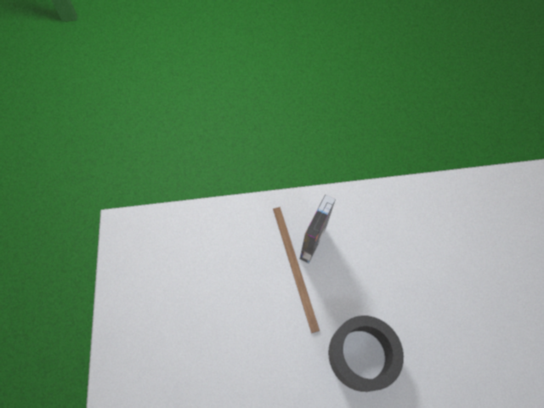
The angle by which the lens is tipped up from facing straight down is 28°.
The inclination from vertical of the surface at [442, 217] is 90°.
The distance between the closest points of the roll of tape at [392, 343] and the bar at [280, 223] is 0.022 metres.
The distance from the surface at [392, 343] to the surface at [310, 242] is 0.199 metres.
